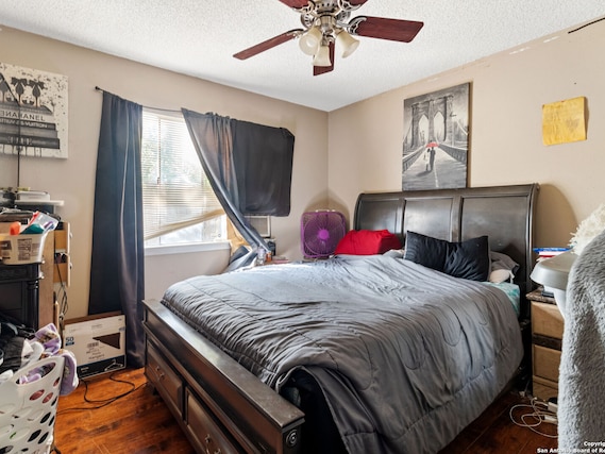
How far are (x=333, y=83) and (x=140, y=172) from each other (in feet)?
6.65

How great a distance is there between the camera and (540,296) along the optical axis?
84.6 inches

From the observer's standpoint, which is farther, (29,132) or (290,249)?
(290,249)

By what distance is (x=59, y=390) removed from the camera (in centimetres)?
132

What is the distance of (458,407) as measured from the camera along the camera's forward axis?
1.52m

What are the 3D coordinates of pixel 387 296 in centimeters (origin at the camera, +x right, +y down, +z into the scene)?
(50, 41, 194)

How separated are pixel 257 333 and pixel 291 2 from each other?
1549 millimetres

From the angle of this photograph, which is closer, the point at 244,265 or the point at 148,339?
the point at 148,339

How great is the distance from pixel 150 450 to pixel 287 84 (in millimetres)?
3124

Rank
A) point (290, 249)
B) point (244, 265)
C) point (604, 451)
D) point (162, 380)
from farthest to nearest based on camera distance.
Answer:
point (290, 249), point (244, 265), point (162, 380), point (604, 451)

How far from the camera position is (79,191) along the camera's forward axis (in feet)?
8.23

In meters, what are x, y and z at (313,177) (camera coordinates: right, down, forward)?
(0.13, -0.62, 4.08)

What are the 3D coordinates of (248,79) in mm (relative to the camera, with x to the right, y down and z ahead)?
(-532, -1435, 3139)

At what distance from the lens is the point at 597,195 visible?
7.56 feet

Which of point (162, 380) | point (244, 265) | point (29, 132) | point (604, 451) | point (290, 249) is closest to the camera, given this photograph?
point (604, 451)

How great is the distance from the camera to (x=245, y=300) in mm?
1786

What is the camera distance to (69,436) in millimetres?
1696

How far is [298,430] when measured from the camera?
102cm

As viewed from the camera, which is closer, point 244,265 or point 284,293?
point 284,293

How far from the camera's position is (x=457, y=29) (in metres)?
2.34

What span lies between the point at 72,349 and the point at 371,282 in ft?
7.20

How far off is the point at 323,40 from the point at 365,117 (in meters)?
2.08

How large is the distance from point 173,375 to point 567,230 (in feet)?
9.22
